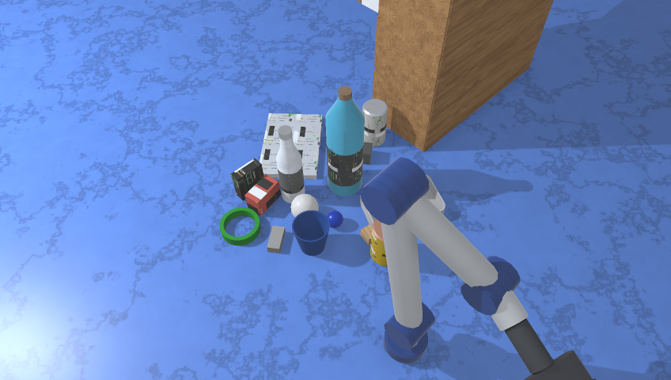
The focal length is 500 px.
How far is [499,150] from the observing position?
4.448 ft

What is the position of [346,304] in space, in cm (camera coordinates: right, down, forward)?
(2.3, 25.0, 108.5)

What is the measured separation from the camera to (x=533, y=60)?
1589 mm

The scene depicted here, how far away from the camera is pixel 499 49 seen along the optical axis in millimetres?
1313

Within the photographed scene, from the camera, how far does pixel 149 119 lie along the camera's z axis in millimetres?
1451

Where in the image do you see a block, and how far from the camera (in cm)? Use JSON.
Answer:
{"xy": [366, 233], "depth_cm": 116.4}

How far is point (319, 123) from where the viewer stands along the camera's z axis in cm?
140.6

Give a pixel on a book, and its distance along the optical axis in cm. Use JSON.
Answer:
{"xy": [301, 138], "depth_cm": 137.1}

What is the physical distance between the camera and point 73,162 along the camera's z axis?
1.351 meters

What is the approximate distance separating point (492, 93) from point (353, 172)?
55.3cm

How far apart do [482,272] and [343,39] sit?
1116 mm

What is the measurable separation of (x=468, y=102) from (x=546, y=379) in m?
0.808

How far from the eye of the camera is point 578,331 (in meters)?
1.040

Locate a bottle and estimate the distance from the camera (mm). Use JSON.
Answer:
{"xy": [289, 166], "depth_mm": 1145}

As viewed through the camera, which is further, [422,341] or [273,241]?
[273,241]

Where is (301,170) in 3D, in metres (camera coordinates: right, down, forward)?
(-0.082, -0.046, 1.181)

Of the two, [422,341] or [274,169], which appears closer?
[422,341]

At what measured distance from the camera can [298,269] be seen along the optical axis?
1.139 m

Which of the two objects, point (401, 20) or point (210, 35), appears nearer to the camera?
point (401, 20)

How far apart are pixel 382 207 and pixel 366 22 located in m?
1.209

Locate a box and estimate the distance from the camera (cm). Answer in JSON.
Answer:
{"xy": [263, 195], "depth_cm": 120.1}
